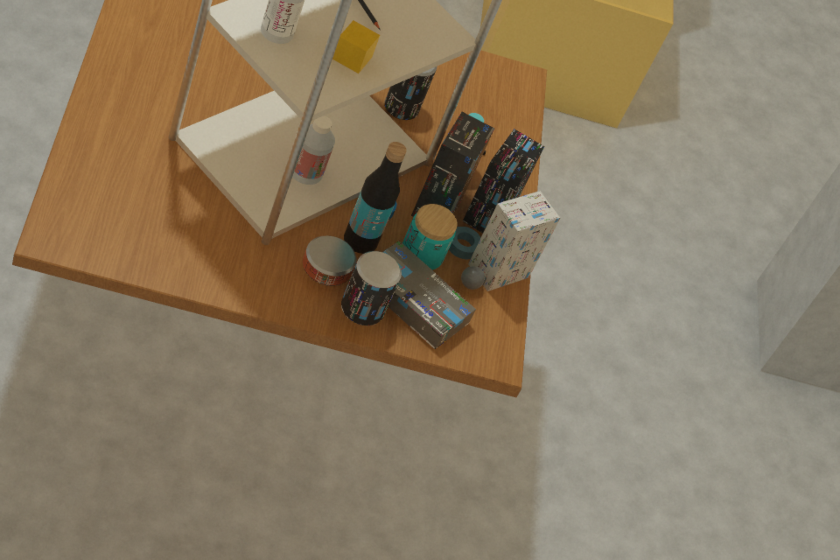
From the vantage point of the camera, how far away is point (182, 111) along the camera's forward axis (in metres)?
2.79

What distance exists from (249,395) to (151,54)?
0.92 meters

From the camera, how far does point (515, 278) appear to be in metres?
2.85

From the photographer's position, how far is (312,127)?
109.41 inches

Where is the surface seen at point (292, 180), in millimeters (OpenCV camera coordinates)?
(-217, -170, 2842)

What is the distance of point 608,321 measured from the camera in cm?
402.9

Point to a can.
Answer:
(329, 261)

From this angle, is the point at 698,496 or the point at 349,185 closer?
the point at 349,185

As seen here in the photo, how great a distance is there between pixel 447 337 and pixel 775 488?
4.668 feet

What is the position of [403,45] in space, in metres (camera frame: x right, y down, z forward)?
(-0.026, -0.381, 2.701)

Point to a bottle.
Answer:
(375,202)

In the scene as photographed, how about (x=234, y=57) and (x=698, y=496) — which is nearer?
(x=234, y=57)

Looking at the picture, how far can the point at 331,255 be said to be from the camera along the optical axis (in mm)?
2733

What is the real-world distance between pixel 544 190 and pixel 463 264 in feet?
4.70

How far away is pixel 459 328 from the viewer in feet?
9.02

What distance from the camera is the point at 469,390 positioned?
3776 mm

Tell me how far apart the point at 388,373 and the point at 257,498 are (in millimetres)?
466

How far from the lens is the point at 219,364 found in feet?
11.89

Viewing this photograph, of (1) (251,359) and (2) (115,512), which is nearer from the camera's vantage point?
(2) (115,512)
